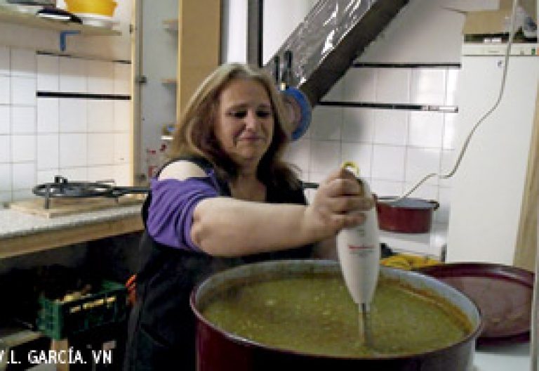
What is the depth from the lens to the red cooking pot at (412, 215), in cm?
246.1
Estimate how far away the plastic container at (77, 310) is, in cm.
246.1
